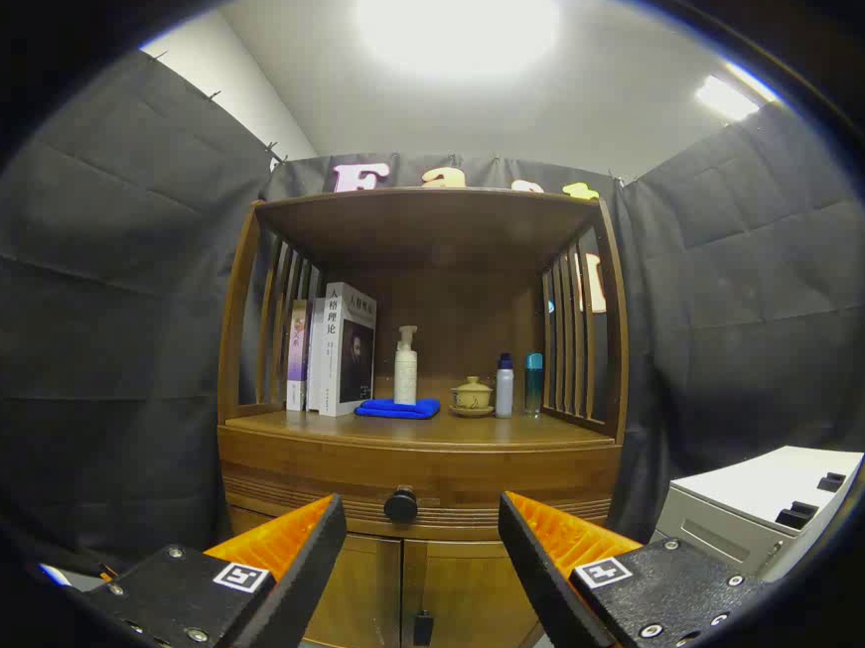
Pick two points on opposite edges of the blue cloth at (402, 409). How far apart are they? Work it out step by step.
Real size ≈ 15.3 cm
Edge pixels: (356, 409), (439, 409)
Size in the image = 439 - 356 = 83 px
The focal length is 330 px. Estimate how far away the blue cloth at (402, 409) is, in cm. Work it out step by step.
Depth = focal length × real size / size in the image = 330 × 15.3 / 83 = 60.8 cm
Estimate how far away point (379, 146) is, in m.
1.88
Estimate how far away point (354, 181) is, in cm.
124.5
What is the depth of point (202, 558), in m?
0.06
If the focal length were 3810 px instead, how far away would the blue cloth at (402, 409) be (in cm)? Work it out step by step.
Depth = focal length × real size / size in the image = 3810 × 15.3 / 83 = 702.3 cm
